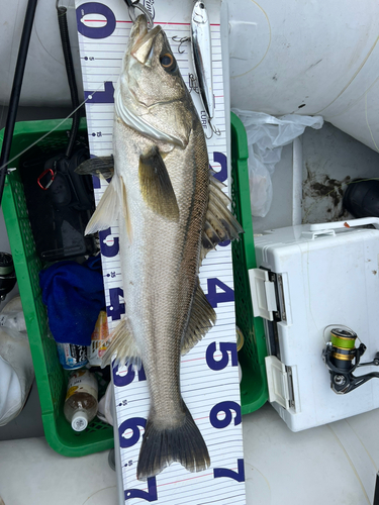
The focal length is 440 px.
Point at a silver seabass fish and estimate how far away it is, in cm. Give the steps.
Location: (160, 238)
Edge pixels: (144, 20), (172, 461)
Size in the image = sqrt((172 - 144)^2 + (461 - 20)^2) = 442 px
Physical size: about 58.2 cm
Distance = focal length * physical size / size in the image = 440 * 58.2 / 442 = 57.9 cm
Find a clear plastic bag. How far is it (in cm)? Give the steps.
Location: (269, 149)
Edge pixels: (252, 214), (279, 117)
Size in the image = sqrt((279 - 252)^2 + (214 - 117)^2) = 101 px
Physical size: about 21.1 cm
Distance = focal length * physical size / size in the image = 440 * 21.1 / 101 = 91.9 cm
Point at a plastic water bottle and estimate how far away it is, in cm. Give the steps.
Location: (81, 399)
Edge pixels: (78, 430), (84, 370)
Size in the image = sqrt((84 - 78)^2 + (430 - 370)^2) = 60 px
Physical size: about 10.8 cm
Distance = focal length * physical size / size in the image = 440 * 10.8 / 60 = 79.2 cm
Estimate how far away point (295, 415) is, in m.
0.747
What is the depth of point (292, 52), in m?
0.743
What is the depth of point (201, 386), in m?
0.708
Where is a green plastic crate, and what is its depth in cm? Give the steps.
Location: (243, 284)
Edge pixels: (234, 114), (253, 411)
Size in the image = sqrt((253 - 234)^2 + (411 - 114)^2) = 298 px
Physical size: about 54.2 cm
Distance = focal length * physical size / size in the image = 440 * 54.2 / 298 = 80.0 cm
